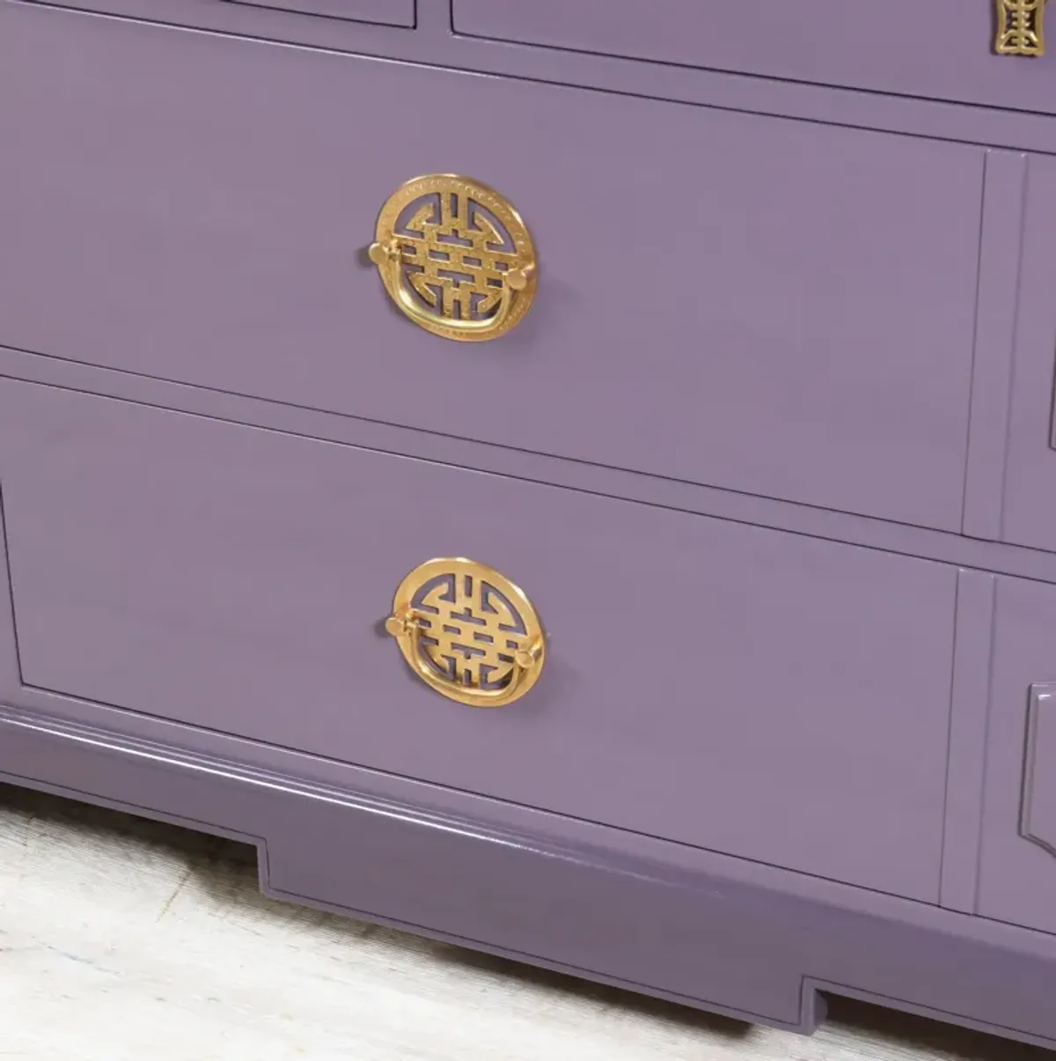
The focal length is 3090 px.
The estimated distance from the ornate gold hardware at (x=455, y=257) to the point at (x=93, y=394) is 0.23 meters.
Measured point to point, the point at (x=805, y=789) and the point at (x=50, y=579) are 0.42 meters apart.
Measured from the camera, the point at (x=93, y=394) is 1.56 meters away.
The distance from the camera to the ornate gold hardware at (x=455, y=257) comes out to 1.43 meters.
The point at (x=260, y=26) lies at roughly 1.43 meters from the camera.
